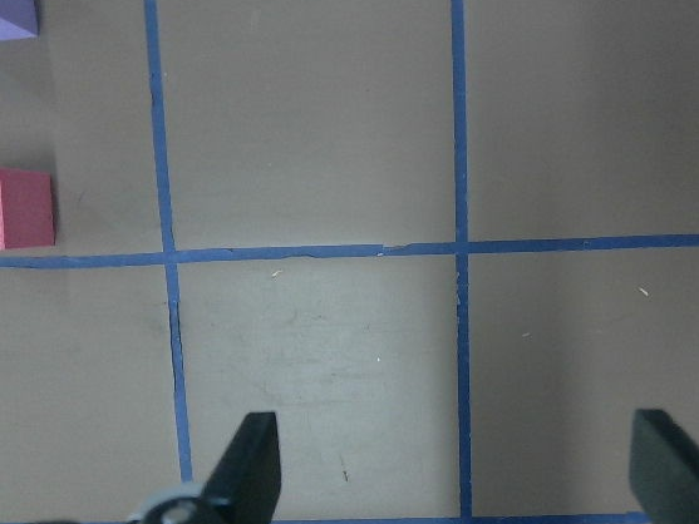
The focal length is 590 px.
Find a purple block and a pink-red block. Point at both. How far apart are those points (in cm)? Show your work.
Purple block: pixel (18, 9), depth ≈ 44.1 cm
Pink-red block: pixel (26, 199), depth ≈ 45.3 cm
Gap across the image ≈ 14.3 cm
Depth gap = 45.3 − 44.1 = 1.2 cm
Distance = √(gap across the image² + depth gap²) = √(14.3² + 1.2²) = 14.4 cm
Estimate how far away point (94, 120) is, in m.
0.472
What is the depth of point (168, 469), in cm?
51.0
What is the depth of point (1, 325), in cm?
49.6
